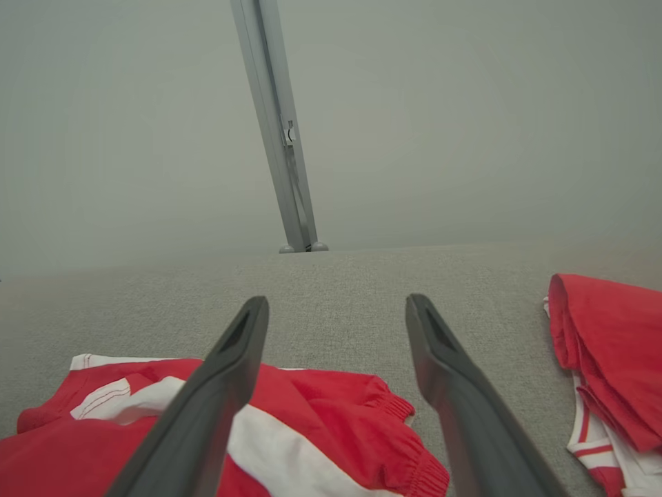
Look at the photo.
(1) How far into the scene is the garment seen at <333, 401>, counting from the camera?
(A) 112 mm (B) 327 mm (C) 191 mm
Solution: (C) 191 mm
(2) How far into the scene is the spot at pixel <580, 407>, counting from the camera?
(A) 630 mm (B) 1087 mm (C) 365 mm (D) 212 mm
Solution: (D) 212 mm
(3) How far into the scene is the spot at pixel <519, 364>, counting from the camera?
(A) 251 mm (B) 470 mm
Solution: (A) 251 mm
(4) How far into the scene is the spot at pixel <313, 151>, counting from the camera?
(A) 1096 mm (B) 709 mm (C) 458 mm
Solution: (B) 709 mm
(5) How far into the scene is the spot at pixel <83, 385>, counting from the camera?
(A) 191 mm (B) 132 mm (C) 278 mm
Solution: (C) 278 mm
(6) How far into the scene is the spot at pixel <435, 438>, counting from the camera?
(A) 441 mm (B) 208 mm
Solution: (B) 208 mm
